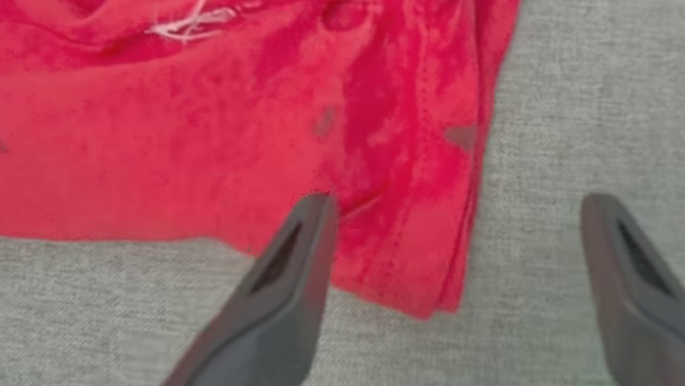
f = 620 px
Estimate depth: the spot at pixel (x=135, y=58). Report lengths in millimeters. Answer in JSON.
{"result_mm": 163}
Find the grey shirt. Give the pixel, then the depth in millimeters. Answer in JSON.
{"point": null, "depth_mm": null}
Camera-to-spot at pixel (x=458, y=15) range? Report lengths in millimeters. Answer in JSON.
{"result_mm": 148}
